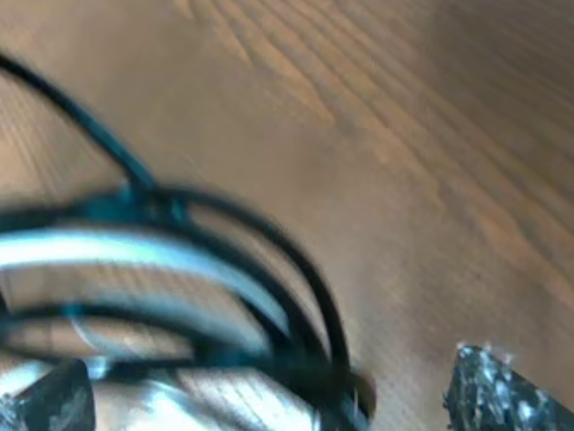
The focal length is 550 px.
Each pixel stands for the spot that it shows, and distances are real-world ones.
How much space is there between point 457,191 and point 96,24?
344 mm

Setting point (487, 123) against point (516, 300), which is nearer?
point (516, 300)

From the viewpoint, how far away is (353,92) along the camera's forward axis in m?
0.36

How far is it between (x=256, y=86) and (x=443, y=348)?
0.21m

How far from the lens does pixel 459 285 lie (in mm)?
296

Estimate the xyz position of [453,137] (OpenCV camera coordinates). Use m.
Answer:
(0.096, -0.045, 0.324)

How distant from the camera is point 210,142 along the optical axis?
0.39 meters

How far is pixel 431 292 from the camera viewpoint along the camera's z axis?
300 millimetres

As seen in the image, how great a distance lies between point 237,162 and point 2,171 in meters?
0.23

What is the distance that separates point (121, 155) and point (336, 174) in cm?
17.2

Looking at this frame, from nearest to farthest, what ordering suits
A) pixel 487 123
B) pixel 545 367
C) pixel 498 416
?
pixel 498 416 → pixel 545 367 → pixel 487 123

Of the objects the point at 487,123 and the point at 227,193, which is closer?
the point at 487,123

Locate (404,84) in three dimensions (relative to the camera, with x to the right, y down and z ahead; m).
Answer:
(0.073, -0.081, 0.347)

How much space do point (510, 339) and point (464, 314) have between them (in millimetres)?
25

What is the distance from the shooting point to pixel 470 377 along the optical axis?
0.09m

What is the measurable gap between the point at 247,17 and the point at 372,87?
12.2cm

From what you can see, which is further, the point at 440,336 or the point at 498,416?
the point at 440,336

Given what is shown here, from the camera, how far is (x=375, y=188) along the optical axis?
331 mm

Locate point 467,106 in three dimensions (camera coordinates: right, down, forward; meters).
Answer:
(0.105, -0.064, 0.327)

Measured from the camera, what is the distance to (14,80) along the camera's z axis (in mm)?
492

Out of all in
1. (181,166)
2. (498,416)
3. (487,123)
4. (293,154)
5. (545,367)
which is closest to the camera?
(498,416)

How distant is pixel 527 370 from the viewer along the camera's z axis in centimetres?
27.2

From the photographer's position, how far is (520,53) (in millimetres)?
327
